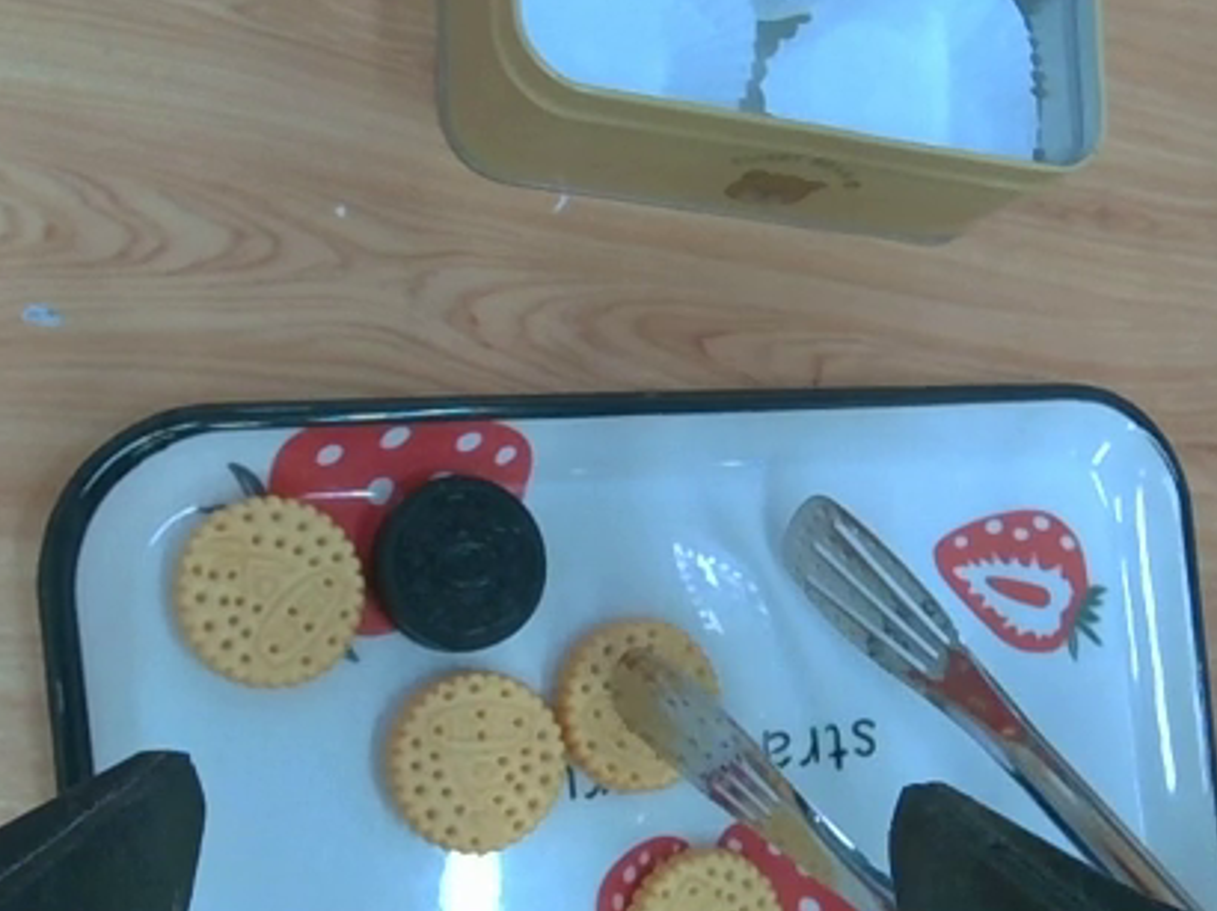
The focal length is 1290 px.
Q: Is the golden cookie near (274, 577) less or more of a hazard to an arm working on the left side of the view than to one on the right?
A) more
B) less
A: A
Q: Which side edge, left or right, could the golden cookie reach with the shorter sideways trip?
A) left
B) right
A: A
